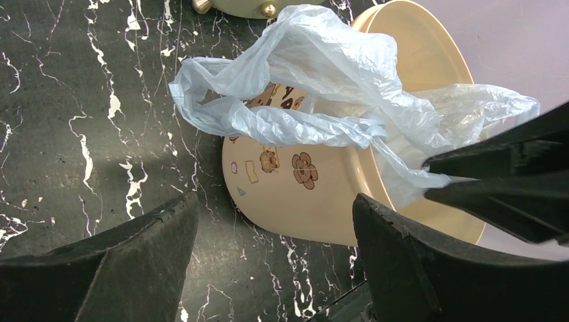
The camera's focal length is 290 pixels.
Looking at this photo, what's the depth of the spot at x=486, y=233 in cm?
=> 73.2
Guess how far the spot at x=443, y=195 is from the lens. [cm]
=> 19.7
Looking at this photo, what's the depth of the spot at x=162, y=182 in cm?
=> 34.5
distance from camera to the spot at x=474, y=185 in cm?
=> 18.6
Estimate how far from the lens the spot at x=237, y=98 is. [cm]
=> 15.9
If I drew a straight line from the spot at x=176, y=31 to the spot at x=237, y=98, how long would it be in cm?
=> 28.9
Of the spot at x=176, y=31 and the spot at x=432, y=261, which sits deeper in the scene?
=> spot at x=176, y=31
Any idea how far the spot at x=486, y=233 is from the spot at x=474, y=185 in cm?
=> 69.8
